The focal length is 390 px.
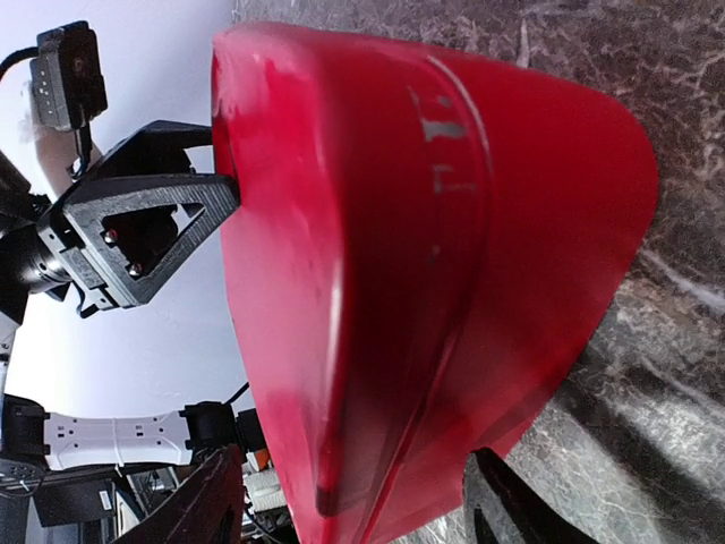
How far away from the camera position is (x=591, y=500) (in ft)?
0.280

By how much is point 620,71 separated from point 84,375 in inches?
31.40

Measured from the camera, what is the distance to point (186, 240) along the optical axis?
0.168m

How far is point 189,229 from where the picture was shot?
16.5 centimetres

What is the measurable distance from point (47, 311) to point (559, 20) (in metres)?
0.727

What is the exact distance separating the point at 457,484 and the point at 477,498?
32 millimetres

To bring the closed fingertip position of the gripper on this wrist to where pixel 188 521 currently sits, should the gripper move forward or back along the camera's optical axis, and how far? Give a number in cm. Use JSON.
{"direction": "back", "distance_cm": 3.4}

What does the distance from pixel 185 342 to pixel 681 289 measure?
0.700m

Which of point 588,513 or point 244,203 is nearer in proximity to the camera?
point 588,513

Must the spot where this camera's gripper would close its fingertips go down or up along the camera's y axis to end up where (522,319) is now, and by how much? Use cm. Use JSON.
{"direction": "up", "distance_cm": 4.4}

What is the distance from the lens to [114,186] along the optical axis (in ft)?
0.480

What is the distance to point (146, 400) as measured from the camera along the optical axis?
2.159 ft

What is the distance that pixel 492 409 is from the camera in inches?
3.24

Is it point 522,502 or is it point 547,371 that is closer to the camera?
point 522,502

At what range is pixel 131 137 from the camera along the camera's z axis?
7.67 inches

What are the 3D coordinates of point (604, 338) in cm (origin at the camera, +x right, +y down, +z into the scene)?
(6.2, 1.6, 8.1)

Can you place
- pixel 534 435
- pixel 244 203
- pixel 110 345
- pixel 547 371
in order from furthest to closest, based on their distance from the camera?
pixel 110 345, pixel 244 203, pixel 534 435, pixel 547 371

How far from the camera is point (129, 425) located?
16.10 inches

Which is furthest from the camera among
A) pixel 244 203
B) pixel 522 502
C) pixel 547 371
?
pixel 244 203

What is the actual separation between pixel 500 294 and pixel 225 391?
75.5cm

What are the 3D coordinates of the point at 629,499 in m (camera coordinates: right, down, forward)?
(0.074, 0.061, 0.073)

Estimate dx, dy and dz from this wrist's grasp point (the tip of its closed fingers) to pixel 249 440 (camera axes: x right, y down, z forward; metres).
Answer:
(-0.141, 0.179, 0.396)

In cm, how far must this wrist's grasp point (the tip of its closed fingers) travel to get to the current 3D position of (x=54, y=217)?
17.2

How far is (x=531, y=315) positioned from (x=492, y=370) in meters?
0.013

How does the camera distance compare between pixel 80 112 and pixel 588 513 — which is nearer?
pixel 588 513

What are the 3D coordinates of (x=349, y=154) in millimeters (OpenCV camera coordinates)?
(0, -13, 43)

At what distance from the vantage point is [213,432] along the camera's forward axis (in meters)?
0.462
